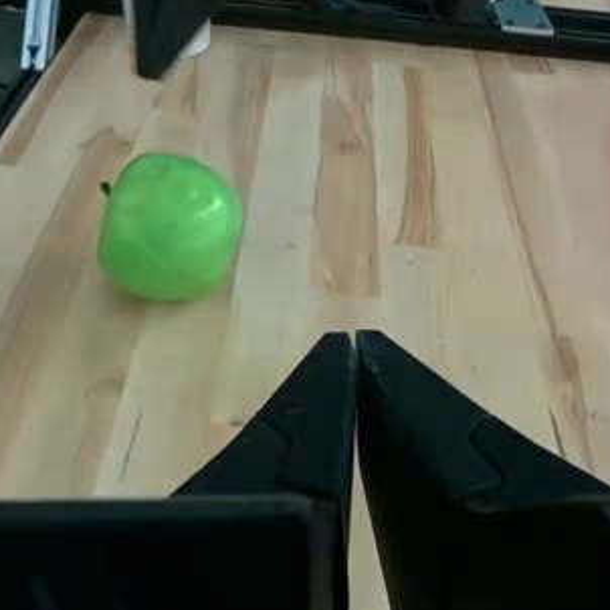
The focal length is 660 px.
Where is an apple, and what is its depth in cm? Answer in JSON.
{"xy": [170, 225], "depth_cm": 33.3}
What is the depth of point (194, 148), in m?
0.482
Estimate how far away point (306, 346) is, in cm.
36.2
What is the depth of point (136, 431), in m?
0.317
